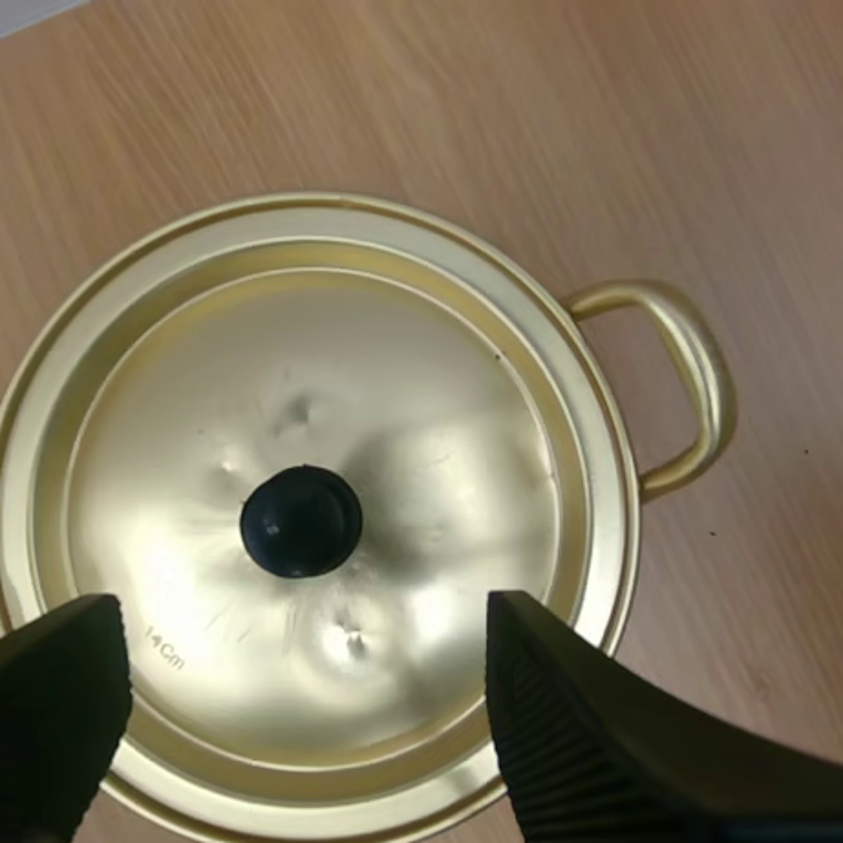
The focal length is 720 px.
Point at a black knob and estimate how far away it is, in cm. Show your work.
Position in the image: (300, 520)
Edge pixels: (259, 566), (345, 481)
Span in pixels = sqrt((345 - 259)**2 + (566 - 481)**2) = 121 px
True span ~ 2.8 cm
Depth = focal length * true span / span in pixels = 720 * 2.8 / 121 = 16.7 cm
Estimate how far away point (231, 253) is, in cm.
18.9
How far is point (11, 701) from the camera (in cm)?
8.9
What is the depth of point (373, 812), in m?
0.18
